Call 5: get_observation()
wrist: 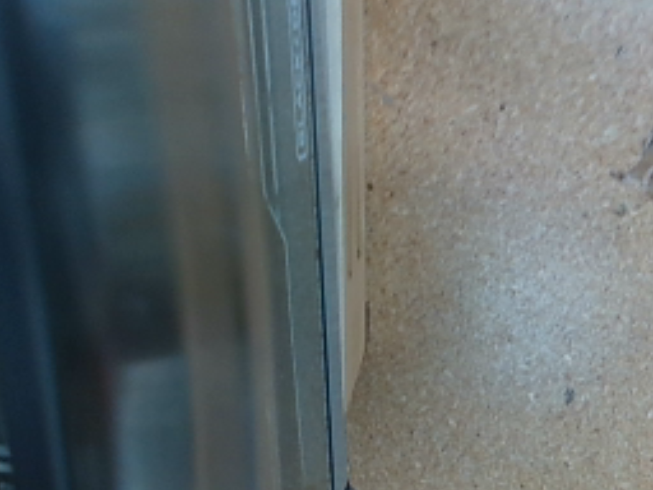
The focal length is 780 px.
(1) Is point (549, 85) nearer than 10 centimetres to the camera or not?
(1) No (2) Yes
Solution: (1)
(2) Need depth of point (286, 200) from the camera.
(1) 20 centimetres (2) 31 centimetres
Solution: (1)
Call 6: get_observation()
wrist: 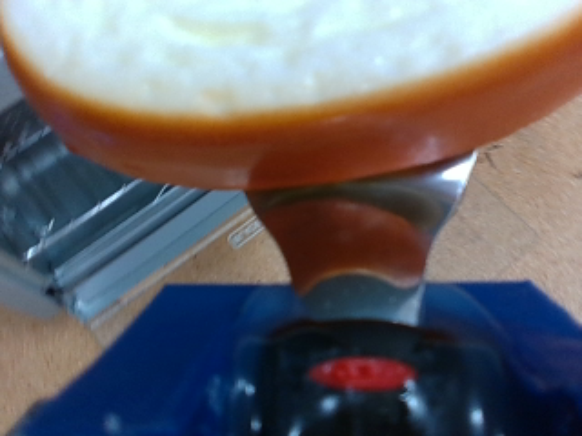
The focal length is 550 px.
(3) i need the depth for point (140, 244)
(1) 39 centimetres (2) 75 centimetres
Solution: (1)
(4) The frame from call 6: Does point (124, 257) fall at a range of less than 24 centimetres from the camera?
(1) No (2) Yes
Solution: (1)
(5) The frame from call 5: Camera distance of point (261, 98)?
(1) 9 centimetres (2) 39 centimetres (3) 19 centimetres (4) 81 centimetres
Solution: (3)
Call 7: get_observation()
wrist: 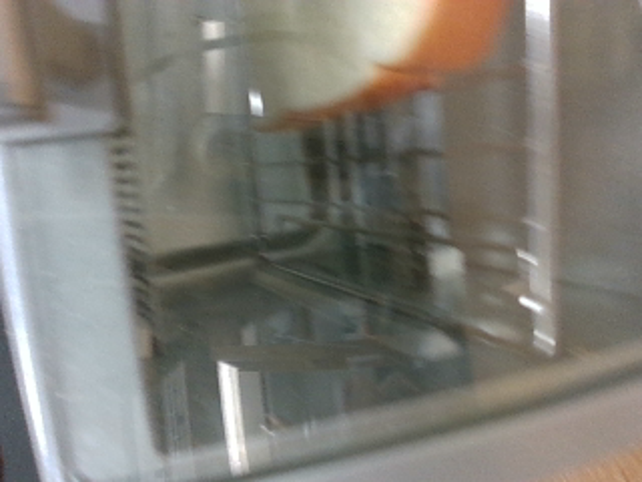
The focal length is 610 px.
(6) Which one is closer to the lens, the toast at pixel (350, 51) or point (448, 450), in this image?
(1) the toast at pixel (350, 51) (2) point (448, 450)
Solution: (2)
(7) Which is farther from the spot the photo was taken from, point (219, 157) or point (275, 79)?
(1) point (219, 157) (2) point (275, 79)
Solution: (1)
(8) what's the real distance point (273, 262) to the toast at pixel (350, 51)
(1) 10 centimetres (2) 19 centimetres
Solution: (2)
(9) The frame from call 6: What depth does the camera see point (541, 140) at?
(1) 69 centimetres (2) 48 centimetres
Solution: (2)
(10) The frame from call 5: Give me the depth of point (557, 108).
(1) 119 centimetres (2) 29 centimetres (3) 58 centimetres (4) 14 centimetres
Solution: (2)
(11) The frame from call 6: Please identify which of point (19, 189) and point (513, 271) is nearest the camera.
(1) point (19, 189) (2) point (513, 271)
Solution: (1)
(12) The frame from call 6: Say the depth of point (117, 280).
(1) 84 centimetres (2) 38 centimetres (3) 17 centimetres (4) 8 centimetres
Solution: (2)
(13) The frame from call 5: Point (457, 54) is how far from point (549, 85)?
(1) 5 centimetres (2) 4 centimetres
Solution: (2)
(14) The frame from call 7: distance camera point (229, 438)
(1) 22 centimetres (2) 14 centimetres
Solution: (2)
